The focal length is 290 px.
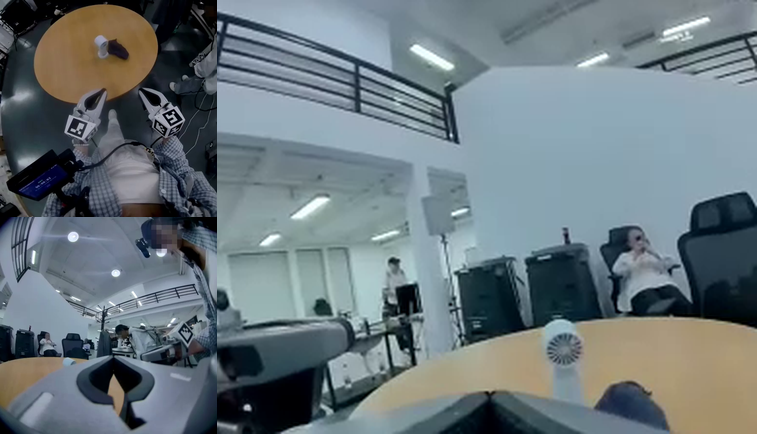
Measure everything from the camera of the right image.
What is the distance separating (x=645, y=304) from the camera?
1.86 m

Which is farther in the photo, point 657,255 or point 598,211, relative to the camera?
point 598,211

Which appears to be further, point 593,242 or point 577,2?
point 577,2

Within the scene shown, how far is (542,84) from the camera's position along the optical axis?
307.3cm

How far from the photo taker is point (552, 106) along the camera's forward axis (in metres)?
3.00

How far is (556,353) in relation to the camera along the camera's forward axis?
1.124 ft

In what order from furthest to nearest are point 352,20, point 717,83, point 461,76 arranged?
point 461,76 → point 352,20 → point 717,83

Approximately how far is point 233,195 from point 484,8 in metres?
4.59

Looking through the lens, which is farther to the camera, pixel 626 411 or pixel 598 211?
pixel 598 211

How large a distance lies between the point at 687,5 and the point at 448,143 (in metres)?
4.91

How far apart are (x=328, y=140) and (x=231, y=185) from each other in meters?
1.47

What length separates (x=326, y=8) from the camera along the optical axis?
2745mm

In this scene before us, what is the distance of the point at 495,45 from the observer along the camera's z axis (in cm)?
508.3

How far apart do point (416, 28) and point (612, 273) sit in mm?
4229

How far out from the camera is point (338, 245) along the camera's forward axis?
5177 millimetres

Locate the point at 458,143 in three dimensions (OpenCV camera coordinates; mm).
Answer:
(-362, -951, 3753)

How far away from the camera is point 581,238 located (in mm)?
2749

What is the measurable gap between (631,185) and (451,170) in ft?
6.54

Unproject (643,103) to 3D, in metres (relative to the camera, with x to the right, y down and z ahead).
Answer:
(1.426, -1.071, 2.467)

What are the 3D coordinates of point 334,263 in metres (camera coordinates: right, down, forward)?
(-2.809, 0.809, 5.022)

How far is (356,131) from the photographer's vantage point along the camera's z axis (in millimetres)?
2549

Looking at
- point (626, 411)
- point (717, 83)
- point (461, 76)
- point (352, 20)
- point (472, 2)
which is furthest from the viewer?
point (461, 76)

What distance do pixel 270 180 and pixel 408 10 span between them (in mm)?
2868
